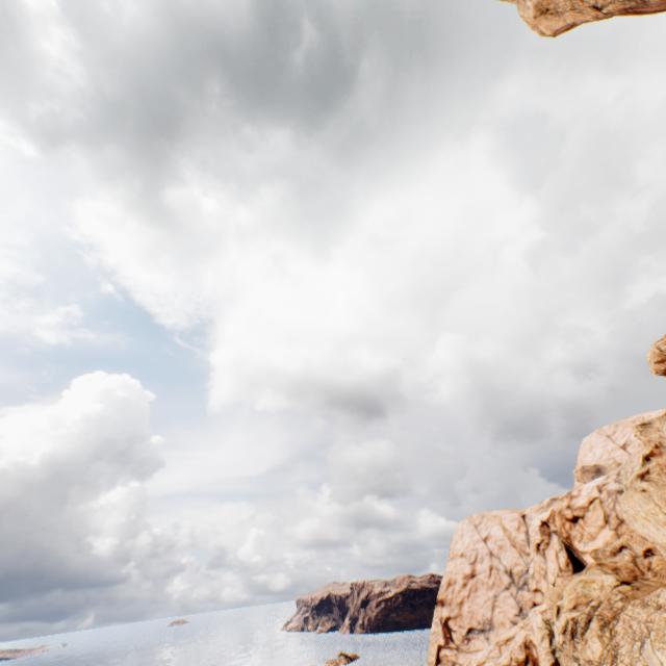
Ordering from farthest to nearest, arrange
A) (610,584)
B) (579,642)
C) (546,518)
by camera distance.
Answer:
(546,518) > (610,584) > (579,642)

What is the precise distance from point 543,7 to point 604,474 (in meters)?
82.3

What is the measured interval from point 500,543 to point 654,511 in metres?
54.2

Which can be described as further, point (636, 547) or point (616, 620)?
point (636, 547)

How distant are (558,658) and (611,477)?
2928 centimetres

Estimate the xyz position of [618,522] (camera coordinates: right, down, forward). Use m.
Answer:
(41.47, 27.57, 48.34)

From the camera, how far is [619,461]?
69.9m

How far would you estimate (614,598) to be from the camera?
3647 cm

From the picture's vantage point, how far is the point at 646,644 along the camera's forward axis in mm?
31172

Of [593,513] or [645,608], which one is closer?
[645,608]

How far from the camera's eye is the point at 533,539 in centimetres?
6359

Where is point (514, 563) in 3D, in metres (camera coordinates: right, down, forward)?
(40.25, 51.09, 73.81)

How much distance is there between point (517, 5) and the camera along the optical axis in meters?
16.7

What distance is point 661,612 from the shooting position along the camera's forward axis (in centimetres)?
3219

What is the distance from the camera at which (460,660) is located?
66562 millimetres

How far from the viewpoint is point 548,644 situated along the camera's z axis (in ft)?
129

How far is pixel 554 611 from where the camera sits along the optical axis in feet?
139

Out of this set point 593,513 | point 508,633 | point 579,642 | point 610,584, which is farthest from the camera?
point 508,633

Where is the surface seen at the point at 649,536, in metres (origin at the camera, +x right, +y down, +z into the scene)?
(33.78, 21.69, 35.50)

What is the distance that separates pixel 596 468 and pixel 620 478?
71.2 feet

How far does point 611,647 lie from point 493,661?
93.1 feet

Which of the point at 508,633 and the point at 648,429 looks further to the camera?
the point at 508,633

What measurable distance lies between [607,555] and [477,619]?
44.7m
